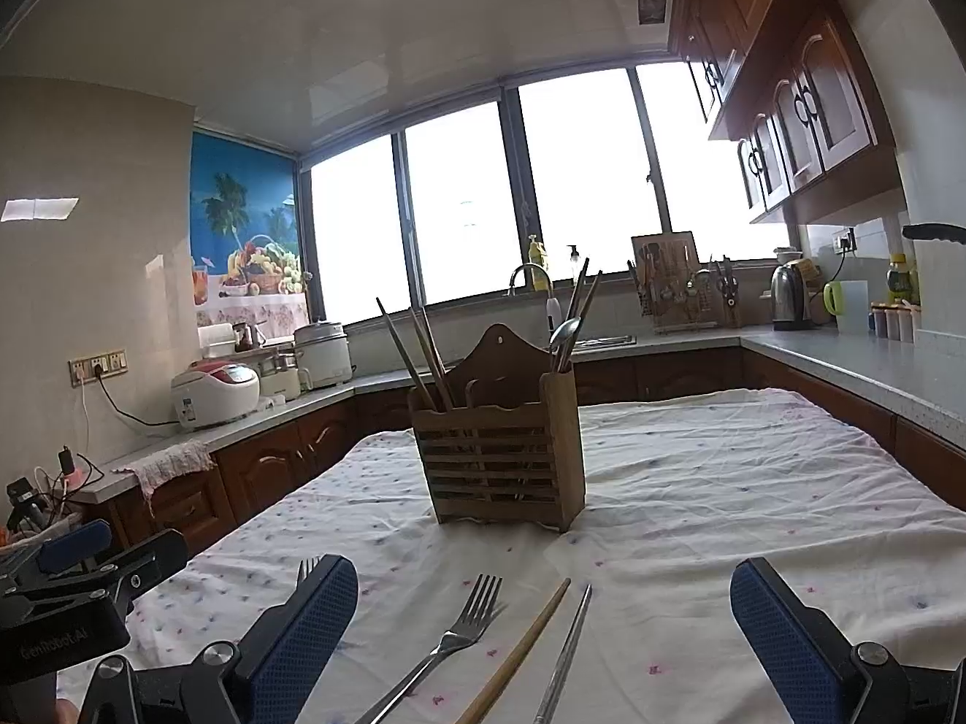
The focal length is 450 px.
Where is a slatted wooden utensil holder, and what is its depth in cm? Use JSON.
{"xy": [501, 455], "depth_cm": 39.4}
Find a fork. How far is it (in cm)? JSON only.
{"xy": [477, 614], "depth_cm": 28.1}
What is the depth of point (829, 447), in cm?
43.7
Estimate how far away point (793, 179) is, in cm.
113.1
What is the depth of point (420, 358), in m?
2.180
